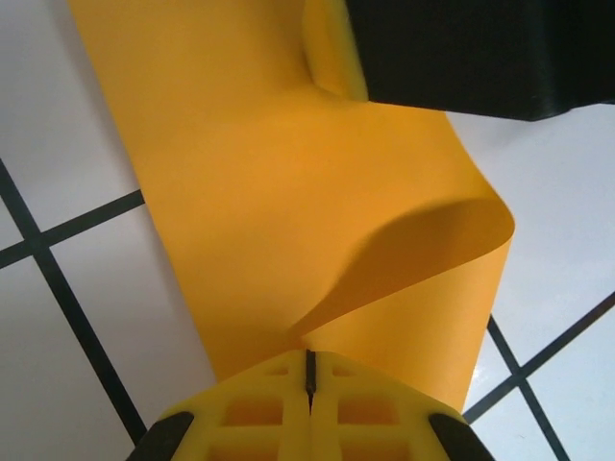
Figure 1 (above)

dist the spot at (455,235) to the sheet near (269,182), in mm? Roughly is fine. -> ~55 millimeters.
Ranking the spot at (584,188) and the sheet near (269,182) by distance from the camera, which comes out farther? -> The spot at (584,188).
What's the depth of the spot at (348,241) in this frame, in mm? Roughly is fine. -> ~106 millimeters.
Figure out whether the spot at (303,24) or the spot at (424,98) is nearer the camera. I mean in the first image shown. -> The spot at (424,98).
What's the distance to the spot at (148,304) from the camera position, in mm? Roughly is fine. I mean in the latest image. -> ~95 millimeters.
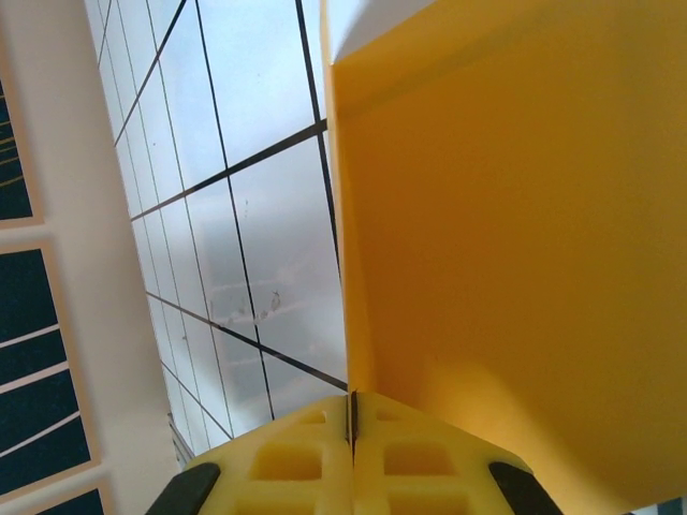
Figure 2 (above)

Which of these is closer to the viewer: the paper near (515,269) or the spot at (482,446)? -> The spot at (482,446).
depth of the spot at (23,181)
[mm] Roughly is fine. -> ~549 millimeters.
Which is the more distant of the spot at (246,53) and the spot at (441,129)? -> The spot at (246,53).
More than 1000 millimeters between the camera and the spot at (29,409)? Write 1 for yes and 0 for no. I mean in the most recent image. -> 0
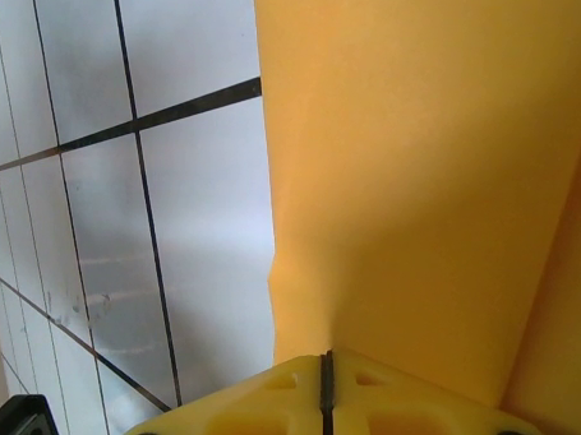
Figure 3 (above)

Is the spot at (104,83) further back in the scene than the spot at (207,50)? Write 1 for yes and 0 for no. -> 1
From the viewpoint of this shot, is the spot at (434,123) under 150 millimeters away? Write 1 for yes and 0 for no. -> 1
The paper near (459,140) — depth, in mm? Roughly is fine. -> ~69 millimeters.
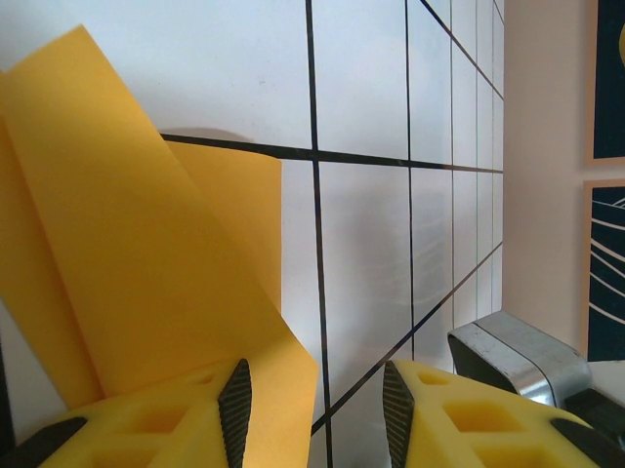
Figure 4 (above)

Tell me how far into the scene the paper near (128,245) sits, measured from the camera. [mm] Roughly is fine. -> ~78 millimeters.
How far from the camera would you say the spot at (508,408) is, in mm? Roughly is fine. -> ~67 millimeters.
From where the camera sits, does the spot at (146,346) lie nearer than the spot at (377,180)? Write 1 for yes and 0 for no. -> 1
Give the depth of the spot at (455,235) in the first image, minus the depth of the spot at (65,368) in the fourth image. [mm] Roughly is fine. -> 37 millimeters.
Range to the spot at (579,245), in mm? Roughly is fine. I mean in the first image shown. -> ~131 millimeters.
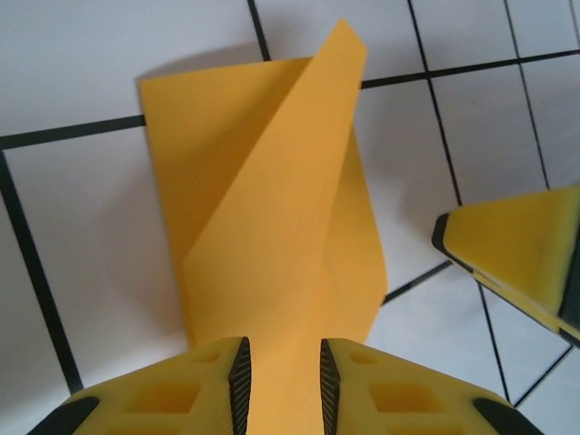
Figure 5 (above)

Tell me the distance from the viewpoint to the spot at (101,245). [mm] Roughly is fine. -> ~123 millimeters.
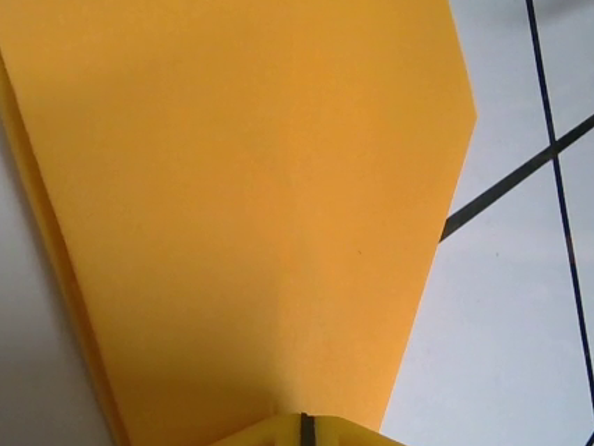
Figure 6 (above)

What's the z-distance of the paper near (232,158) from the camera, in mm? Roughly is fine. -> ~86 millimeters.
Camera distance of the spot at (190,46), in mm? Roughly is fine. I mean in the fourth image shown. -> ~92 millimeters.
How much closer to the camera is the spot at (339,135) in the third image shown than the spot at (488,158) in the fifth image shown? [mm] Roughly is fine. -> 155 millimeters.
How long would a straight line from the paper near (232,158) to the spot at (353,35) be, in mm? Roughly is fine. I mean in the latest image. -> ~38 millimeters.
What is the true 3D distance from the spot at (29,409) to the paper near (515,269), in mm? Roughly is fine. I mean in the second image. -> ~682 millimeters.
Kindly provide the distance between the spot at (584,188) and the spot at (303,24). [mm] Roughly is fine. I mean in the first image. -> ~114 millimeters.
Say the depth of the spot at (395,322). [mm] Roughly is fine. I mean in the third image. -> ~85 millimeters.
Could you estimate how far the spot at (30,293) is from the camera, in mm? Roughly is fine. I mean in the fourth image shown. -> ~66 millimeters.
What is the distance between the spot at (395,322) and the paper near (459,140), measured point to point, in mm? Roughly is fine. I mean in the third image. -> ~33 millimeters.
